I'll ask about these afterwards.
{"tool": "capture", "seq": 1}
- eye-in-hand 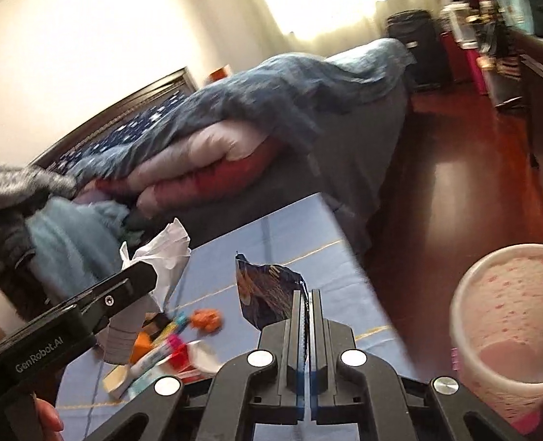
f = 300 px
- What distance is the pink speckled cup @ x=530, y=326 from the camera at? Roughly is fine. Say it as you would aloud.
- Fourteen inches.
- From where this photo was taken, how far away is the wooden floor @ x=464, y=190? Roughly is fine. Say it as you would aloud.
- Forty-two inches.
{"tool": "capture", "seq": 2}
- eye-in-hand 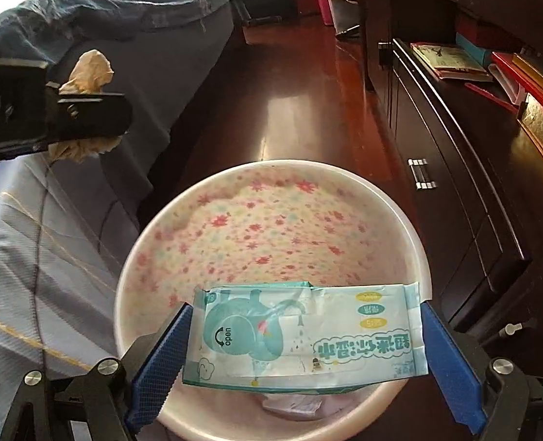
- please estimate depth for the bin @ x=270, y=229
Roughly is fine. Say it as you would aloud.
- Twelve inches.
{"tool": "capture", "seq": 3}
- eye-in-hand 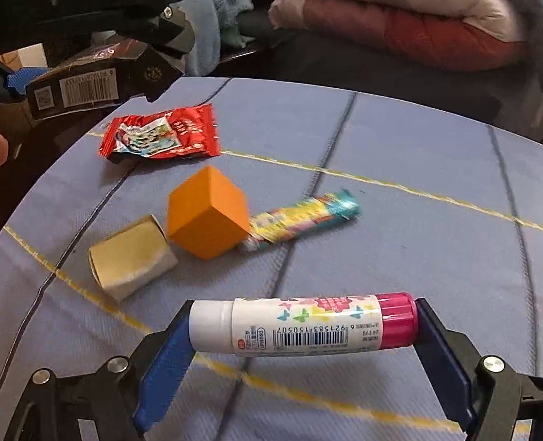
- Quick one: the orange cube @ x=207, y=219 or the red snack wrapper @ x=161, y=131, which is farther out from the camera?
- The red snack wrapper.
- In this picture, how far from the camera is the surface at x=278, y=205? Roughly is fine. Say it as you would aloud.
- Eight inches.
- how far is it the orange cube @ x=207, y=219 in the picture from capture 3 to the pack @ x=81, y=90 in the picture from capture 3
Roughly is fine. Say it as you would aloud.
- Four inches.
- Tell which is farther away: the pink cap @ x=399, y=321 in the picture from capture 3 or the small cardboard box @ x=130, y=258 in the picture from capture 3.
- The small cardboard box.
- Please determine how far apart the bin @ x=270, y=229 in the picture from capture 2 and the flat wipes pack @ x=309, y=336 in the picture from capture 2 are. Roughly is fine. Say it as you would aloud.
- Eight inches.
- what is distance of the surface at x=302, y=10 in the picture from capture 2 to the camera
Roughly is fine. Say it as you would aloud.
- Eighty-one inches.
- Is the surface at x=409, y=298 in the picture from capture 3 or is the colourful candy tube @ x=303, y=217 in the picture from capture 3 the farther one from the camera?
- The colourful candy tube @ x=303, y=217 in the picture from capture 3.
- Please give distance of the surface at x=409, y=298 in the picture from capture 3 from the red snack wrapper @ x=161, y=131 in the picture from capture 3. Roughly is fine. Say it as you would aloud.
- Ten inches.
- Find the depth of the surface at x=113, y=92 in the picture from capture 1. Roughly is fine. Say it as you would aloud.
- Eighty-eight inches.
